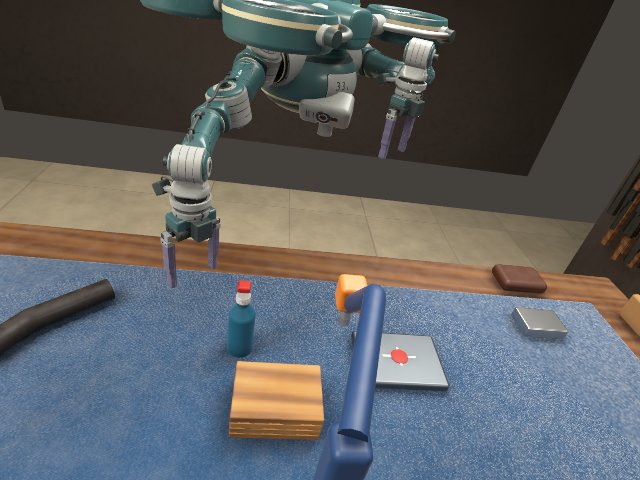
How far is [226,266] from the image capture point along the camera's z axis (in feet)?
4.096

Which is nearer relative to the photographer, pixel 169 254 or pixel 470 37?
pixel 169 254

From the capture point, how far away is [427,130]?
407.9 centimetres

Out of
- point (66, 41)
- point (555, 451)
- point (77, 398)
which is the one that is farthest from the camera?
point (66, 41)

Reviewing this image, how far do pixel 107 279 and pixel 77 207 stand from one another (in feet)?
6.273

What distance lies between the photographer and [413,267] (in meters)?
1.399

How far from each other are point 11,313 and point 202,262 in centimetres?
47.6

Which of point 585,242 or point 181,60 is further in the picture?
point 181,60

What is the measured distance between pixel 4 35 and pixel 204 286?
368.2cm

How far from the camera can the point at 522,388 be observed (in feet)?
3.357

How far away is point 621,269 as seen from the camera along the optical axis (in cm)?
245.4

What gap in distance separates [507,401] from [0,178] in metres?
3.324

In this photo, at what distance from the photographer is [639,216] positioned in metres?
2.165

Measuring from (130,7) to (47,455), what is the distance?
141.84 inches

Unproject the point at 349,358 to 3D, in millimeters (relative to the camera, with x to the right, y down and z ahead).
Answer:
(73, 293, 1014)

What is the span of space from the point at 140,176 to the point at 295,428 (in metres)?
2.825

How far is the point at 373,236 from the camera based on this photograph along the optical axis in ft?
9.751

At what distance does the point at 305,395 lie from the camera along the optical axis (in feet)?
2.714

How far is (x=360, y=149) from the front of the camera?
415.3 cm

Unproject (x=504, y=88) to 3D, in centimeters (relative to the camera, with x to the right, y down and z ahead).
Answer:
(175.0, -143.7, 388.3)

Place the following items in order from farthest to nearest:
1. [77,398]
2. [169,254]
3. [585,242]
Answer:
1. [585,242]
2. [77,398]
3. [169,254]

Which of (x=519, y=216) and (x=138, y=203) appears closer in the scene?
(x=138, y=203)

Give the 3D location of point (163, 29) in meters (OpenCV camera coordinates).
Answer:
(-1.310, -1.762, 3.426)
